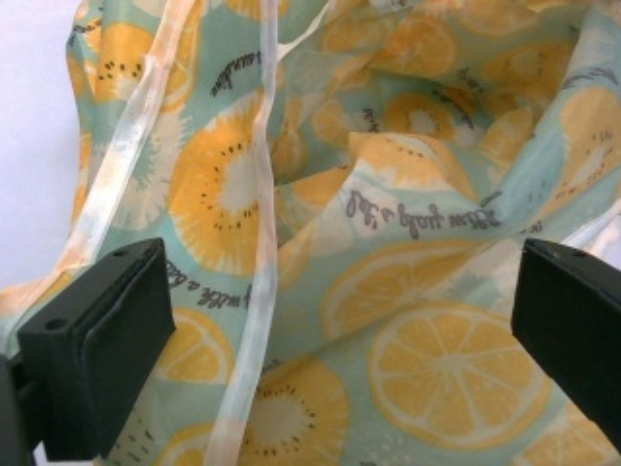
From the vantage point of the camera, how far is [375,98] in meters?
0.215

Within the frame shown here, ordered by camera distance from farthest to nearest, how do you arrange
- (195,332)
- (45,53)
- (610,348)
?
(45,53)
(195,332)
(610,348)

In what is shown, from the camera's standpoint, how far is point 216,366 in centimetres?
8.8

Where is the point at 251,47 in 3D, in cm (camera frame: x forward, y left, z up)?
(11.8, 1.7, 5.2)

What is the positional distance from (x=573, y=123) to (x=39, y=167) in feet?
0.670

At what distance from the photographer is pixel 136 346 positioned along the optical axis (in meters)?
0.075

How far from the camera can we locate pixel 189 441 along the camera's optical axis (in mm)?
81

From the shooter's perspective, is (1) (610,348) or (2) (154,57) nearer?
(1) (610,348)

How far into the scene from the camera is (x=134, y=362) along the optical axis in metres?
0.075

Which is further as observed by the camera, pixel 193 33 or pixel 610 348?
pixel 193 33

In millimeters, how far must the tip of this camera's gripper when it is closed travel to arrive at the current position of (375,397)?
40

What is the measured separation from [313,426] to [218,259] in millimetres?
68

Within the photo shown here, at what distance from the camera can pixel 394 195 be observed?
0.335 ft

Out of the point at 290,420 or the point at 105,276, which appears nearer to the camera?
the point at 105,276

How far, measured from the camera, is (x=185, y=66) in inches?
4.25

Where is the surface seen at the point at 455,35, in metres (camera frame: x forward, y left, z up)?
(0.190, -0.065, 0.088)

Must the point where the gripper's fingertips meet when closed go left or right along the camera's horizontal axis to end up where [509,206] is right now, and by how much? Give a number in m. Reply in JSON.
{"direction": "right", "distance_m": 0.046}

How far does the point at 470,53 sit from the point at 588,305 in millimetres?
161

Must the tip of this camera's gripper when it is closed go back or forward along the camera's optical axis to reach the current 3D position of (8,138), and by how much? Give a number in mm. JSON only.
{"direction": "forward", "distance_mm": 70}

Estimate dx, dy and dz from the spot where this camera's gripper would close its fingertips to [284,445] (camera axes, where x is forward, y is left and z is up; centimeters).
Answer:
(1.8, 1.5, -5.9)

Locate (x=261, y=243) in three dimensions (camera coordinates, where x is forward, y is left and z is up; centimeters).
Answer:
(9.4, 1.1, -0.2)

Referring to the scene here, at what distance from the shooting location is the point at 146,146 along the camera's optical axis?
0.103m

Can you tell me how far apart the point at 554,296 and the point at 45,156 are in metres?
0.200

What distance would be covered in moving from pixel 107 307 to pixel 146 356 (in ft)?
0.056

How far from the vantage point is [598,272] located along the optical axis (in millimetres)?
74

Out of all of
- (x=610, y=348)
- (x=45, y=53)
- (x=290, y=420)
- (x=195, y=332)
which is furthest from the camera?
(x=45, y=53)

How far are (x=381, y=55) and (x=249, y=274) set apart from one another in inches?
5.90
